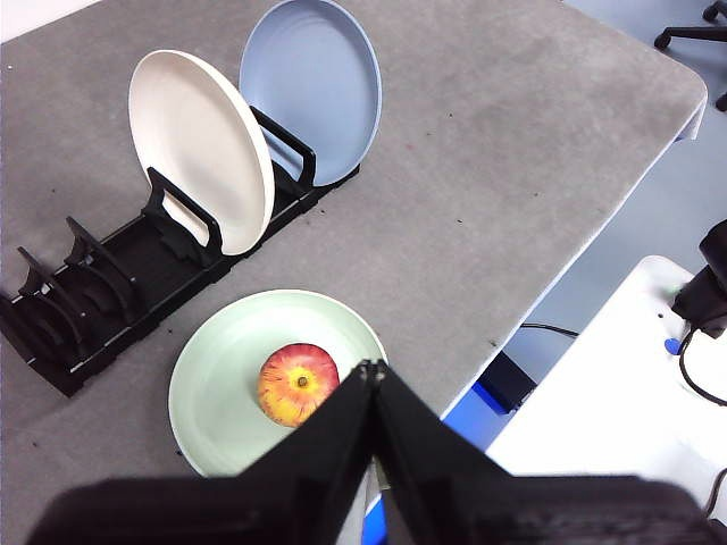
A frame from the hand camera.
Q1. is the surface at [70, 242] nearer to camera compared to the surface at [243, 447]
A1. no

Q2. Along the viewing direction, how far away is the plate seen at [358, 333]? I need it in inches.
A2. 20.3 inches

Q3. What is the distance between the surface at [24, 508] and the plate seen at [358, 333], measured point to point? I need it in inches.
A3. 12.6 inches

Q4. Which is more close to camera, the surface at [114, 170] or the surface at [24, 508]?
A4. the surface at [24, 508]

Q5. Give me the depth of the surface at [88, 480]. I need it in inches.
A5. 17.6 inches

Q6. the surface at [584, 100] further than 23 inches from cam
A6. yes

